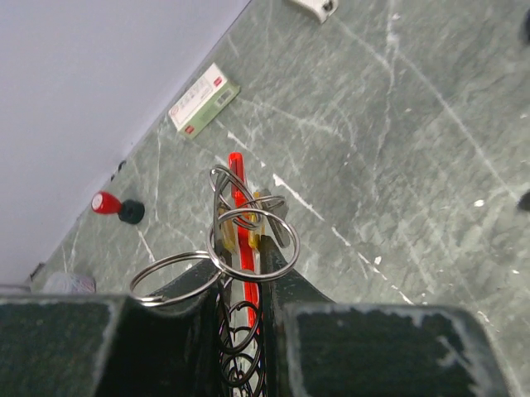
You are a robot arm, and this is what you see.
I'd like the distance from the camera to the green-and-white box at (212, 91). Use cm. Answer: Roughly 49 cm
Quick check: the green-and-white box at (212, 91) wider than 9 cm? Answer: Nope
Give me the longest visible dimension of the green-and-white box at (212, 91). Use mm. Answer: Roughly 109 mm
